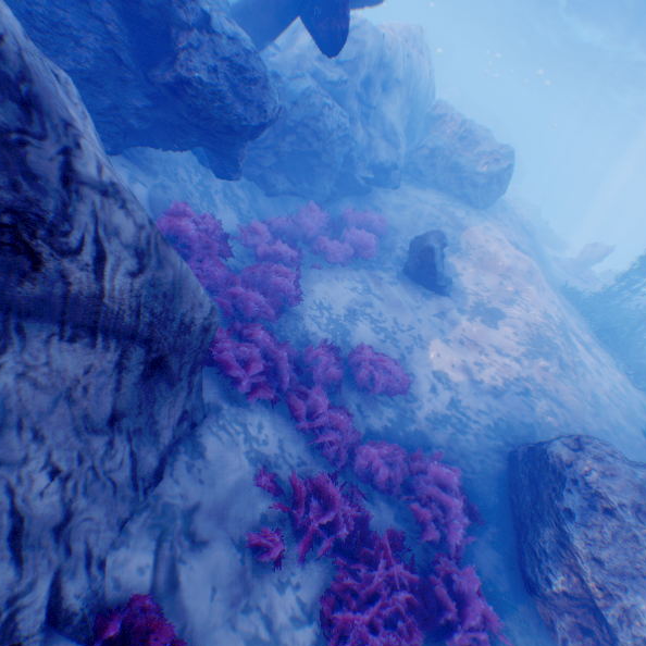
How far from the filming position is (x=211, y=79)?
6299 mm

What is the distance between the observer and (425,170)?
15665 millimetres

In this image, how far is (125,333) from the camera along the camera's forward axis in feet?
10.2

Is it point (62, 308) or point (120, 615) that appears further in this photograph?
point (120, 615)

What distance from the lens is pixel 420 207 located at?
561 inches

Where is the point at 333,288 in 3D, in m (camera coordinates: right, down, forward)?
(0.31, -1.02, 10.20)

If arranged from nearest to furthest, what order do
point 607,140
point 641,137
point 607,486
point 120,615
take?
point 120,615 < point 607,486 < point 641,137 < point 607,140

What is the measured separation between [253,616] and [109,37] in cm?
894

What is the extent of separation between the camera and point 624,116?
3565cm

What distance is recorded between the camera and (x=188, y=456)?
4501 mm

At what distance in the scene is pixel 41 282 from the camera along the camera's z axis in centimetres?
247

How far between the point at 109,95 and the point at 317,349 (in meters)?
6.65

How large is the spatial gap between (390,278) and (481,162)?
847 cm

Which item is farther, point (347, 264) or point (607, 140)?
point (607, 140)

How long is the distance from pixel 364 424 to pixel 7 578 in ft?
20.1

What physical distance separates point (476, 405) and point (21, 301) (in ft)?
29.0

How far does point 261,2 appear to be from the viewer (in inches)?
356

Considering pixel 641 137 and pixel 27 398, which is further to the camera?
pixel 641 137

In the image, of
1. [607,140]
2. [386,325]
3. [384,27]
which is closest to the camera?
[386,325]

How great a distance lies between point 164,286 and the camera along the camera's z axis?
3.18 m

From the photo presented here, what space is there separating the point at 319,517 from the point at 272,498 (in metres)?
0.72

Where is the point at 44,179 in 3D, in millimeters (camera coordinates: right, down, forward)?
(-1868, -962, 2350)

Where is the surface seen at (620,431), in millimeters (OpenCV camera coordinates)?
(7888, 2857, 9128)
